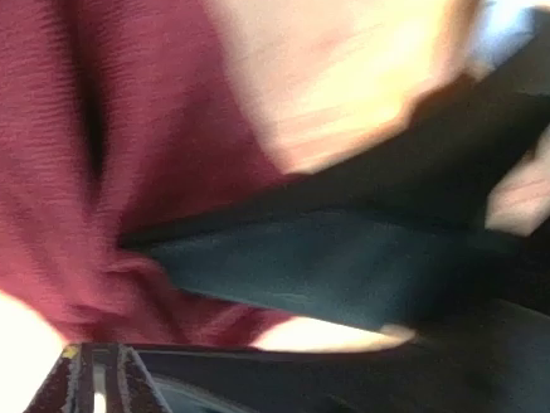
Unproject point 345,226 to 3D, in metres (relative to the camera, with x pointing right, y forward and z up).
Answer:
(0.014, 0.180, -0.004)

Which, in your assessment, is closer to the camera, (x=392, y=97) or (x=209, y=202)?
(x=209, y=202)

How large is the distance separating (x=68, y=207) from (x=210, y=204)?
0.05 m

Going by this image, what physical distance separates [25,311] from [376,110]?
0.13 metres

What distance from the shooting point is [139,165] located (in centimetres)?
19.1

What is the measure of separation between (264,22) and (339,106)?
5.2cm

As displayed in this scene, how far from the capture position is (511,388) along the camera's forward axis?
0.433 ft

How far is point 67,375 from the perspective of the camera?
121 mm

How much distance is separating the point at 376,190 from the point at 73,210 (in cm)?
6.5

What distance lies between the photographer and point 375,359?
5.98 inches

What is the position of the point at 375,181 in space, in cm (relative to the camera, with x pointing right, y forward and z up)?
(1.9, 17.4, 0.5)

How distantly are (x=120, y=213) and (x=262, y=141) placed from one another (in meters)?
0.06

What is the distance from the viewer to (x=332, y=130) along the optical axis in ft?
0.88

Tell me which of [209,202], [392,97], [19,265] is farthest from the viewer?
[392,97]

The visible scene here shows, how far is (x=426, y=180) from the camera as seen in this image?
16.8 cm

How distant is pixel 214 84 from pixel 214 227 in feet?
0.13

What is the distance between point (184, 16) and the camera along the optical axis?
0.19 meters

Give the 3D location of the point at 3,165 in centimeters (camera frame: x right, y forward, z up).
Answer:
(-5.8, 16.7, 0.9)

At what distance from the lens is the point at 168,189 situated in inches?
7.95

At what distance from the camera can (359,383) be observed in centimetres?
15.0

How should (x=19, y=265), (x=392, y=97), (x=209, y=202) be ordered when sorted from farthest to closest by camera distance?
1. (x=392, y=97)
2. (x=209, y=202)
3. (x=19, y=265)
